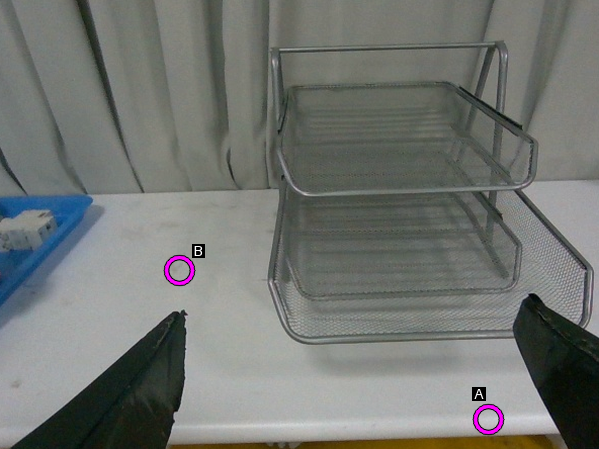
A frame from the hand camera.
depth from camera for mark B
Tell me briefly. Mark B is at a depth of 56cm.
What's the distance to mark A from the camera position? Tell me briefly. The scene depth at mark A is 36cm.
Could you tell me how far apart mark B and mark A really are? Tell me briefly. Going straight from mark B to mark A covers 40cm.
